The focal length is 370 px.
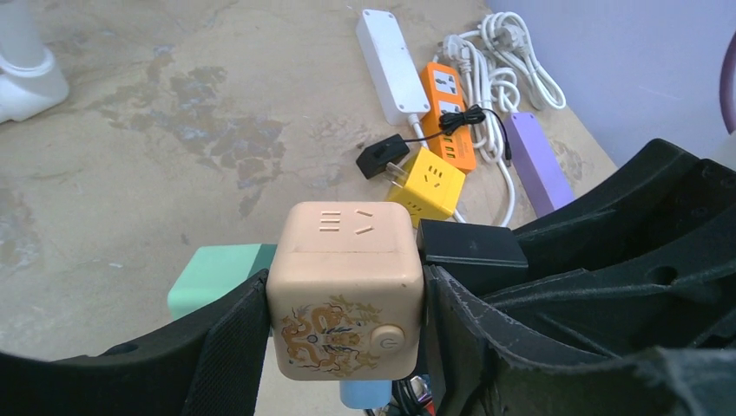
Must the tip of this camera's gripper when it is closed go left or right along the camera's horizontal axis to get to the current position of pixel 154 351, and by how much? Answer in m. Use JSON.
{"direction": "left", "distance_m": 0.035}

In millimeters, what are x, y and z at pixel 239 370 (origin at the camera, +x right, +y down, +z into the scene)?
(-38, 45, 105)

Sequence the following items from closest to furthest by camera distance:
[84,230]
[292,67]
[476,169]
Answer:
[84,230], [292,67], [476,169]

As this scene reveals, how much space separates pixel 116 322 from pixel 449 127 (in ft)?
1.243

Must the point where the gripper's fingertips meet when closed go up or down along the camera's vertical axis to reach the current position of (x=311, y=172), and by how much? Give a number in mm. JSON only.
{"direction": "up", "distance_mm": 65}

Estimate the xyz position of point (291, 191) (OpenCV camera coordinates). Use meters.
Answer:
(-0.084, -0.020, 0.379)

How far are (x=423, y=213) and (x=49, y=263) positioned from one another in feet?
1.042

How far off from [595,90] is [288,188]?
0.584m

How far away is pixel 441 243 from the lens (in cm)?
15.5

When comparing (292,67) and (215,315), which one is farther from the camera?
(292,67)

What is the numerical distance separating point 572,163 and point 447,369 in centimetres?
56.8

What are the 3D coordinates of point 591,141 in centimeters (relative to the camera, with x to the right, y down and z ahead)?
(37.4, -12.0, 63.6)

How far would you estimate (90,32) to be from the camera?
35.7 cm

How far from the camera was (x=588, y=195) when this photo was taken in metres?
0.181

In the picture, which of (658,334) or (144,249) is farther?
(144,249)

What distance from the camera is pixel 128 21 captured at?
14.83 inches

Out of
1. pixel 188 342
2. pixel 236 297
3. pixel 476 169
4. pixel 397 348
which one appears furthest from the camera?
pixel 476 169

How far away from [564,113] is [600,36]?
0.133 m

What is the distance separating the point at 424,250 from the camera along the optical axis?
0.153 m

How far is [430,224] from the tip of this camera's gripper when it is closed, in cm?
4.3

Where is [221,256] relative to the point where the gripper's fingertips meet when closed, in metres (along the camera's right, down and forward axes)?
(-0.054, -0.006, 0.004)

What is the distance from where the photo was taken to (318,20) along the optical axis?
0.484m

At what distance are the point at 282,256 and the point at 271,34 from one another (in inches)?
15.55

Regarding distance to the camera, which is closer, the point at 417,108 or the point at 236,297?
the point at 236,297

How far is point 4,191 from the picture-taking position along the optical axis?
0.283m

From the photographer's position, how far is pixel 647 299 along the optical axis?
13.7 cm

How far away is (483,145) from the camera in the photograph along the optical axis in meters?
0.492
